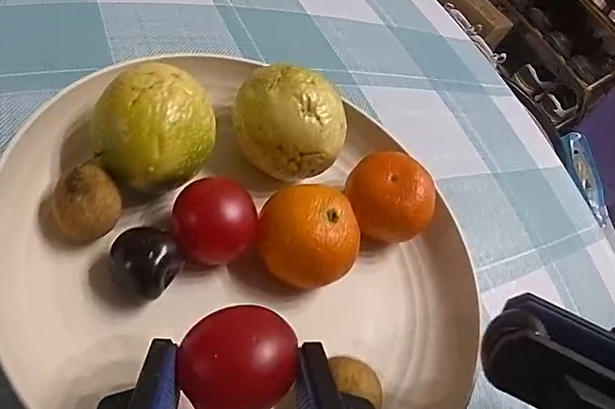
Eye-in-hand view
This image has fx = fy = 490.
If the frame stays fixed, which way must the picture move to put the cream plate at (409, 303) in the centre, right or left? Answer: Left
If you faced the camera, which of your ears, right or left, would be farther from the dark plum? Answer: Left
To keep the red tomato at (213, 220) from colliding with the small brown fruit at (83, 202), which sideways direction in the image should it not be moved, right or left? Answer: Left
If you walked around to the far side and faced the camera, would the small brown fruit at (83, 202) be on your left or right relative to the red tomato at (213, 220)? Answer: Right
